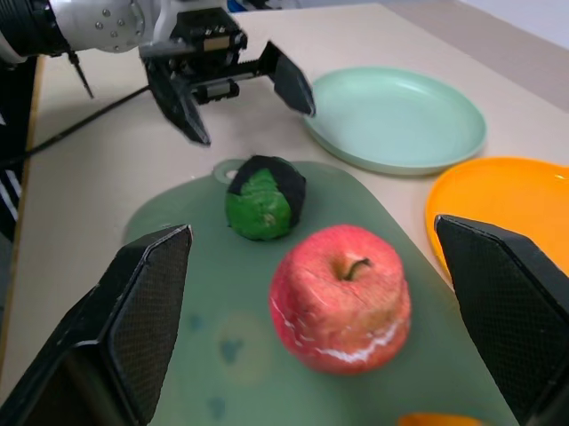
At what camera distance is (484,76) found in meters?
0.49

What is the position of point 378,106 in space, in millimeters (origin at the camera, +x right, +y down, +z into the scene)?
(117, -126, 415)

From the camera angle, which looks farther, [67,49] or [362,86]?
[362,86]

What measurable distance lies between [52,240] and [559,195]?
432mm

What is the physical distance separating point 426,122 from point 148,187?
30.3 centimetres

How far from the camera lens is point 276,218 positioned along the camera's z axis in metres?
0.24

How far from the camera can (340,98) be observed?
424mm

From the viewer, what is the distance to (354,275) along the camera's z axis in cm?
18.5

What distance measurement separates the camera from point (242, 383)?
0.20 m

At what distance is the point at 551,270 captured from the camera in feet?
0.22

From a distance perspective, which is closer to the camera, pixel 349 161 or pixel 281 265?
pixel 281 265

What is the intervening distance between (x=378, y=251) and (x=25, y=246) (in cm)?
26.0

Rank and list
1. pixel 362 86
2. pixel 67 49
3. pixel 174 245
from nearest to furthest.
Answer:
pixel 174 245 → pixel 67 49 → pixel 362 86

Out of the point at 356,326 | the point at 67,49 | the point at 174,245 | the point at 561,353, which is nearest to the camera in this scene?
the point at 561,353

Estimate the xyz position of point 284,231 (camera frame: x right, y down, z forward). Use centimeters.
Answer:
(0.3, 1.4, 25.6)

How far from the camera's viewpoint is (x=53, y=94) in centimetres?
40.8

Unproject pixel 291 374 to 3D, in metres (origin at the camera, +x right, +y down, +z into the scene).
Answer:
(0.007, 0.096, 0.207)

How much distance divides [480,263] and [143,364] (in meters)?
0.07

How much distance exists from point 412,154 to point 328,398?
246 mm

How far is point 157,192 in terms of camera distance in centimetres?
30.6

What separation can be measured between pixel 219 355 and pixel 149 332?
0.517 ft

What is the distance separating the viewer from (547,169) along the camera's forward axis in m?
0.32

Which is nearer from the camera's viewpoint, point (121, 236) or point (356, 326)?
point (356, 326)
